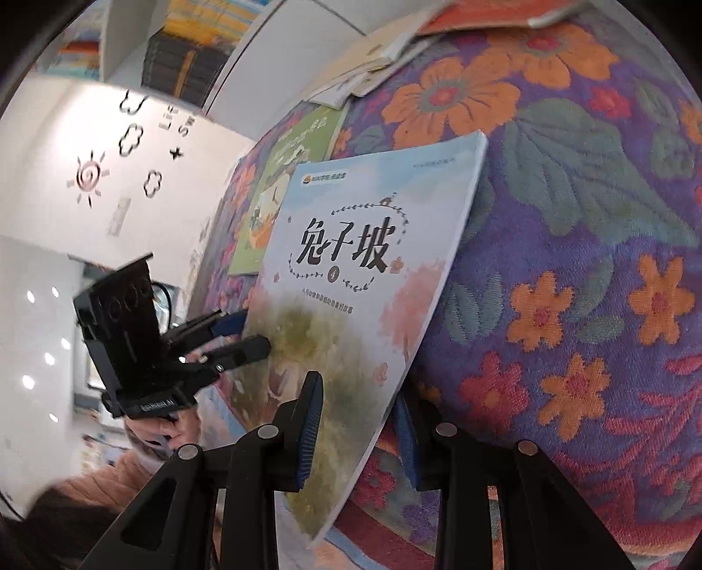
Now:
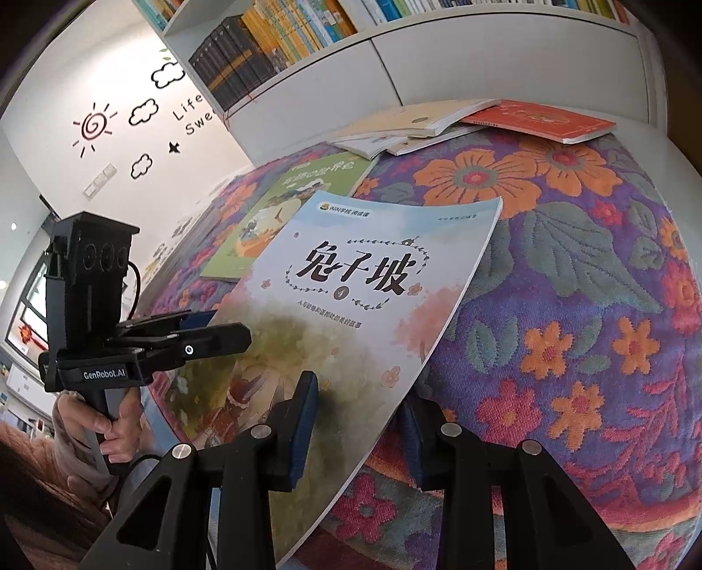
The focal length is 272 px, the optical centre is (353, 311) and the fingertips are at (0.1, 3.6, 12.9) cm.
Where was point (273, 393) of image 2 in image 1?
[296, 385]
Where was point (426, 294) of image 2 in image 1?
[407, 273]
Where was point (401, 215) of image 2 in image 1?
[375, 168]
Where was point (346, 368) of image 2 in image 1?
[346, 358]
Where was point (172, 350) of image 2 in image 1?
[208, 368]
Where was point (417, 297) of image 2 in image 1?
[399, 276]
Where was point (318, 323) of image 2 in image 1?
[320, 310]
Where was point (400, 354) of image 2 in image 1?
[387, 348]
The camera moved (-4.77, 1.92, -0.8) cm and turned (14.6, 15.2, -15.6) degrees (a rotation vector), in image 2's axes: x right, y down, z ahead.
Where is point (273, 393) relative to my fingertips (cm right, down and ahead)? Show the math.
Match in image 1: (296, 385)
Lens distortion: small
Corrected for the turn = (296, 385) rotated by (-14.6, -15.2, 15.6) degrees = (169, 446)
Parallax in x = 169 - 273 = -104 px
Pixels from centre = 169 - 353 = -184 px
Depth = (focal length * move right - pixels from centre * move ahead) / parallax = (272 * (-4.77) - (-184) * (-0.8)) / (-104) = (-1297.44 - 147.2) / (-104) = -1444.64 / (-104) = 13.9 cm
Right of the camera ≈ -4.4 cm
Down from the camera ≈ 4.5 cm
From the fingertips = (right, down, depth) - fingertips = (-4.4, 4.5, 13.9) - (0.1, 3.6, 12.9) = (-4.5, 0.9, 1.0) cm
Between the fingers? maybe
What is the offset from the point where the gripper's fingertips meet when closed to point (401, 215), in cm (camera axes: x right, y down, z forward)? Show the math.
Match in image 1: (375, 168)
Lens distortion: large, but it has little effect on this depth
Corrected for the turn = (375, 168) rotated by (-14.6, -15.2, 15.6) degrees = (330, 248)
Parallax in x = 330 - 401 = -71 px
Pixels from centre = 330 - 353 = -23 px
Depth = (focal length * move right - pixels from centre * move ahead) / parallax = (272 * (-4.77) - (-23) * (-0.8)) / (-71) = (-1297.44 - 18.4) / (-71) = -1315.84 / (-71) = 18.5 cm
Right of the camera ≈ 3.4 cm
Down from the camera ≈ -6.9 cm
From the fingertips = (right, down, depth) - fingertips = (3.4, -6.9, 18.5) - (0.1, 3.6, 12.9) = (3.3, -10.5, 5.6) cm
Between the fingers? no
